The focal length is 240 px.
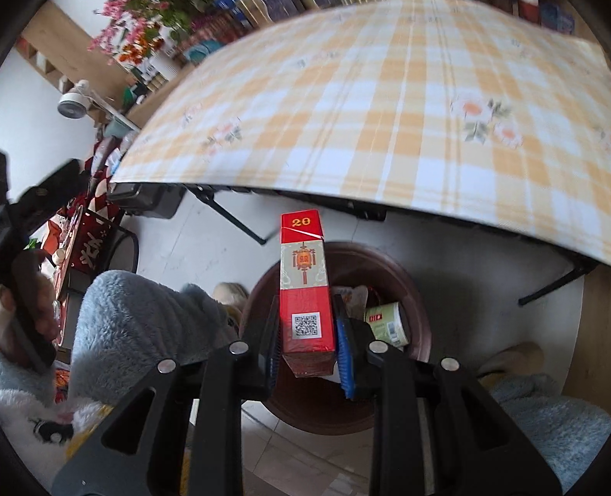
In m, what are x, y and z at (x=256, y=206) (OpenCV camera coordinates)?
(-0.187, -0.158, 0.885)

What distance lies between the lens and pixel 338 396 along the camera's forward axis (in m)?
0.352

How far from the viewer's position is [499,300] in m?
0.452

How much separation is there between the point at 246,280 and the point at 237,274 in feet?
0.149

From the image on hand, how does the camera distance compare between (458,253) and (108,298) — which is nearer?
(108,298)

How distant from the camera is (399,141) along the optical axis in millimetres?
155

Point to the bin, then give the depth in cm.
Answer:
[417, 306], 25.1 cm

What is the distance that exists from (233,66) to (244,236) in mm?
591

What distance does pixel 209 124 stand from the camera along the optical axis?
0.944 ft

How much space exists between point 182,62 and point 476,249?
64.45 inches

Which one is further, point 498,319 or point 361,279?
point 498,319

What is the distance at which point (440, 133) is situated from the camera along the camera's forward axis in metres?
0.143

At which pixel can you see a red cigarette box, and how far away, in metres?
[305,291], 0.112 metres

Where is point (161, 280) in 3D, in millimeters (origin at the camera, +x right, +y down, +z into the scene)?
(-701, 158, 998)

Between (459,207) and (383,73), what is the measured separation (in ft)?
0.567

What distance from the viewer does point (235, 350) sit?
0.079 metres

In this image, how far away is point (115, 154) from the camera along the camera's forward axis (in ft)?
3.311

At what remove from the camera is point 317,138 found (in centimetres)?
18.8

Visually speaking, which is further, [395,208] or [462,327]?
[462,327]

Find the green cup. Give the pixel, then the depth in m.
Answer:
(384, 324), 0.323 m
